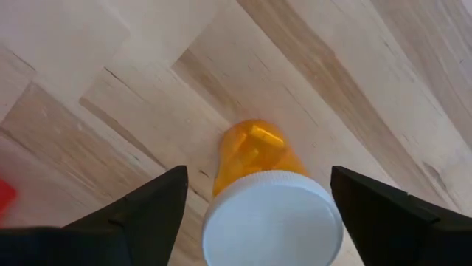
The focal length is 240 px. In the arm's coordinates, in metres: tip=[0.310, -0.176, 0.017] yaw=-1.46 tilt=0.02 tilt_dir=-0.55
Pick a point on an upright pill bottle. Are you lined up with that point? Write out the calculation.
Upright pill bottle: pixel (262, 196)
Going straight down, the gripper lands at: (263, 174)
Offset right in the picture ≈ -0.004 m
Offset up in the picture ≈ 0.015 m (measured parallel to the ground, though from here the point appears below the landing spot)
Picture right, in the arm's axes = (cos(yaw), sin(yaw)) = (cos(-1.46), sin(-1.46)) = (0.111, -0.994)
Picture up, in the arm's axes = (-sin(yaw), cos(yaw)) = (0.994, 0.111)
Move = offset right × picture right + offset up × picture up = -0.004 × (0.111, -0.994) + 0.015 × (0.994, 0.111) = (0.014, 0.006) m
Goal = tip + move = (0.310, -0.176) + (0.014, 0.006) = (0.324, -0.170) m
Distance to move = √(0.014² + 0.006²) = 0.015 m
Lined up (within 0.02 m)? 0.015 < 0.02, so yes
